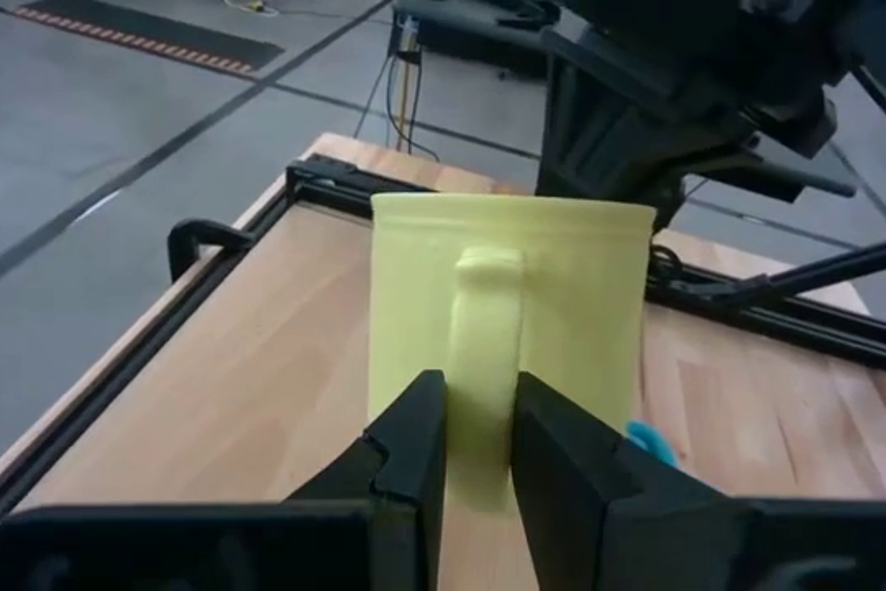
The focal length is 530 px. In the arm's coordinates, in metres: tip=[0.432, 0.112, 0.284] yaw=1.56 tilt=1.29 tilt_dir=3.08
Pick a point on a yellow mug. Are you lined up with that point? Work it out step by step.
Yellow mug: pixel (507, 273)
Where the gripper would land, going straight down: (475, 393)
Offset right in the image ≈ -0.001 m
Offset up in the image ≈ 0.003 m
Image right, in the arm's axes = (cos(yaw), sin(yaw)) = (cos(1.56), sin(1.56)) = (0.011, 1.000)
Image up, in the arm's axes = (-sin(yaw), cos(yaw)) = (-1.000, 0.011)
Move = offset right × image right + offset up × image up = -0.001 × (0.011, 1.000) + 0.003 × (-1.000, 0.011) = (-0.003, -0.001) m
New position = tip + move = (0.432, 0.112) + (-0.003, -0.001) = (0.429, 0.111) m
Length of the move = √((-0.003)² + (-0.001)²) = 0.003 m
Lined up (within 0.02 m)? 0.003 < 0.02, so yes
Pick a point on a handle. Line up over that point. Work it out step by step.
Handle: pixel (481, 366)
Where the gripper would land, going straight down: (475, 393)
Offset right in the image ≈ -0.003 m
Offset up in the image ≈ -0.006 m, after correcting for the viewing angle (in raw pixels, the point is above the landing spot)
Image right, in the arm's axes = (cos(yaw), sin(yaw)) = (cos(1.56), sin(1.56)) = (0.011, 1.000)
Image up, in the arm's axes = (-sin(yaw), cos(yaw)) = (-1.000, 0.011)
Move = offset right × image right + offset up × image up = -0.003 × (0.011, 1.000) + (-0.006) × (-1.000, 0.011) = (0.006, -0.003) m
New position = tip + move = (0.432, 0.112) + (0.006, -0.003) = (0.438, 0.109) m
Length of the move = √(0.006² + (-0.003)²) = 0.007 m
Lined up before moving (within 0.02 m)? 0.007 < 0.02, so yes
